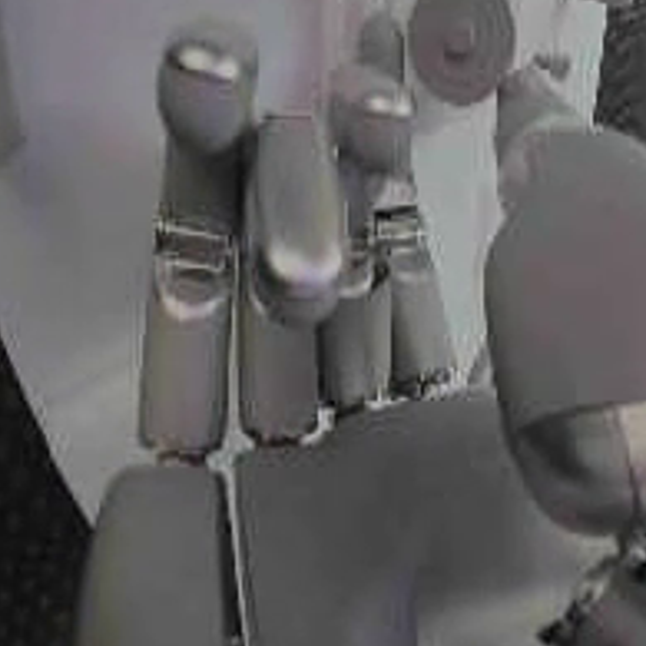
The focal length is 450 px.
Any idea how far the point at (101, 326) is from the point at (71, 160) in mm? Digits only. 40
Any idea how far the point at (475, 356) is from the point at (303, 11) in mm? Digits only. 219
Any idea how far the point at (455, 220) is from the point at (140, 57) in mm? Digits only. 164
